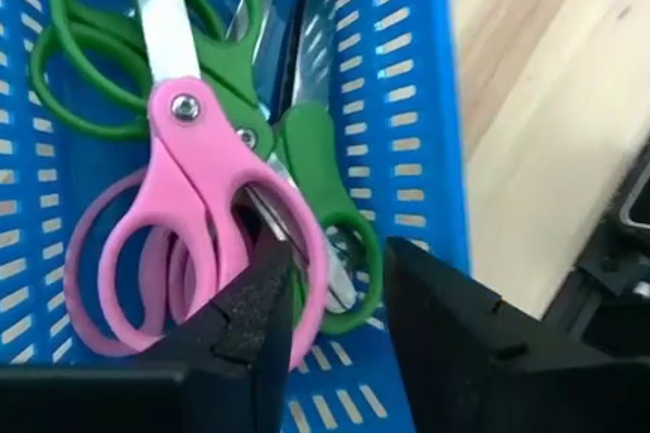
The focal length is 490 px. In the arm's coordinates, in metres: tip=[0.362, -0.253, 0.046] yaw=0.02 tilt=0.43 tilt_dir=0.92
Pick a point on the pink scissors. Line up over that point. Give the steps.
Pink scissors: pixel (202, 167)
Spot straight below the gripper: (315, 246)
Offset right in the image ~ -0.029 m
Offset up in the image ~ 0.021 m
Image right, in the arm's axes = (cos(yaw), sin(yaw)) = (cos(0.02), sin(0.02)) = (1.000, 0.020)
Image up, in the arm's axes = (-sin(yaw), cos(yaw)) = (-0.020, 1.000)
Move = offset right * image right + offset up * image up = -0.029 * (1.000, 0.020) + 0.021 * (-0.020, 1.000) = (-0.029, 0.020) m
Target = tip + move = (0.362, -0.253) + (-0.029, 0.020) = (0.333, -0.233) m
Distance to move = sqrt((-0.029)**2 + 0.020**2) = 0.035 m
Lined up before the move (within 0.02 m)? 0.035 >= 0.02, so no
